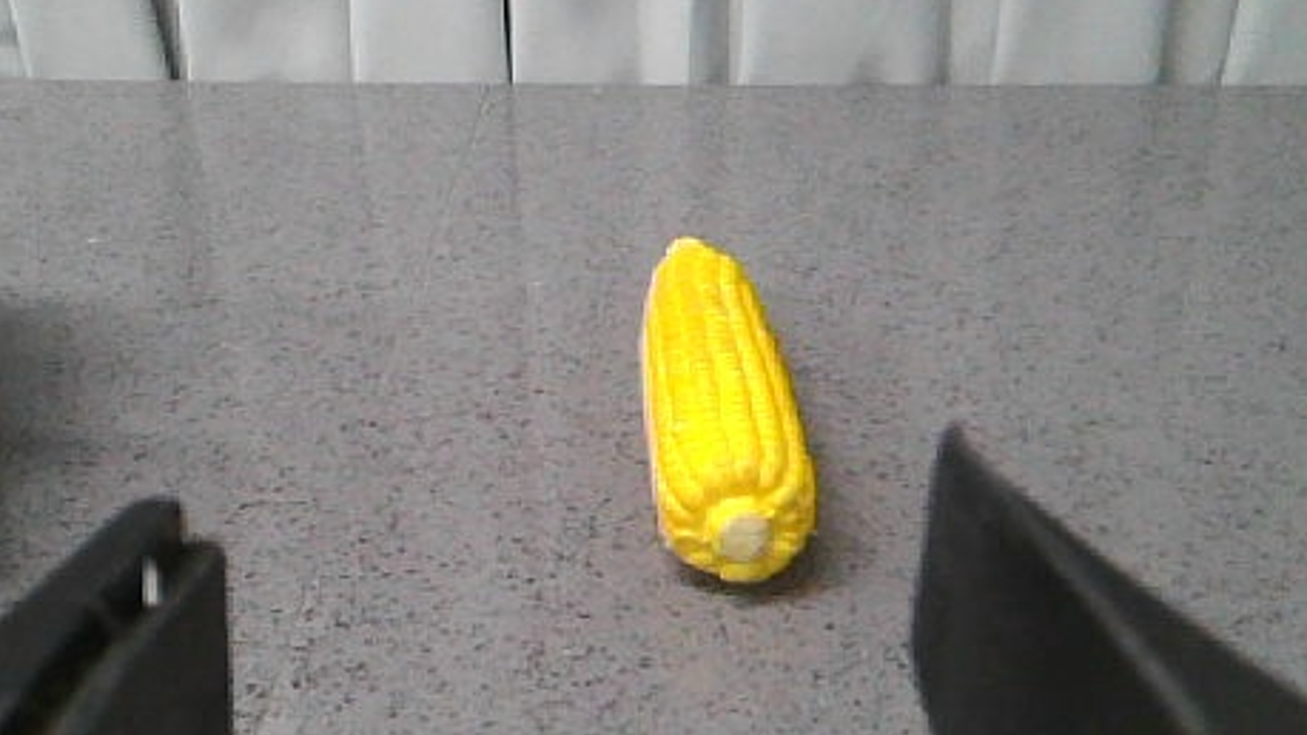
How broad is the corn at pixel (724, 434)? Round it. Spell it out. Four centimetres.
